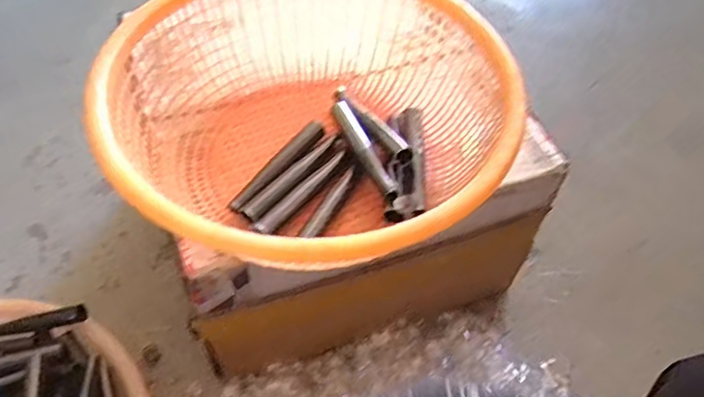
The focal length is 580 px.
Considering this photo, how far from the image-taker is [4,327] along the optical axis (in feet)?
2.38

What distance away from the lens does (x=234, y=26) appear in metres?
0.70

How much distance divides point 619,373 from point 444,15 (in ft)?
1.91

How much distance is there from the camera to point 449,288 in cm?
112.3

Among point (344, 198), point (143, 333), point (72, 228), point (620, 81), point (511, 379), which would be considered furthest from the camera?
point (620, 81)

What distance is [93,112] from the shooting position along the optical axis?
0.52 meters

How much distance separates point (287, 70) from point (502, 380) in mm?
487

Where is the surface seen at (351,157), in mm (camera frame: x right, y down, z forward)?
(-1, -46, 646)

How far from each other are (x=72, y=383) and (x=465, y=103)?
541 millimetres

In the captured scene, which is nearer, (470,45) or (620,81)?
(470,45)

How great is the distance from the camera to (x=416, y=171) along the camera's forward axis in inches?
24.75

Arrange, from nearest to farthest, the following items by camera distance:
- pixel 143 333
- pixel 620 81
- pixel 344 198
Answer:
pixel 344 198 → pixel 143 333 → pixel 620 81

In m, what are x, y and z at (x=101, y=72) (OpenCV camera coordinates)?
(-0.233, -0.117, 0.539)

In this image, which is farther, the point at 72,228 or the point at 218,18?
the point at 72,228

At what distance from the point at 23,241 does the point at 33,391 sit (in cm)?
36.4

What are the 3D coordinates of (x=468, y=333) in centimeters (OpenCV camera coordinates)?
(15.8, 18.3, 78.9)

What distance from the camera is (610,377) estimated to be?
2.822 ft

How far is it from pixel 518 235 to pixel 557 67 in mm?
412

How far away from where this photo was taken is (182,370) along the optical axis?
847mm

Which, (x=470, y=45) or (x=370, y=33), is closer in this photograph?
(x=470, y=45)

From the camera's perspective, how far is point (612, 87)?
1.50 meters

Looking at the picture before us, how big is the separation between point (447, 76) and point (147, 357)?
55.4 centimetres

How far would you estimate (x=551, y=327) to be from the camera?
0.90m
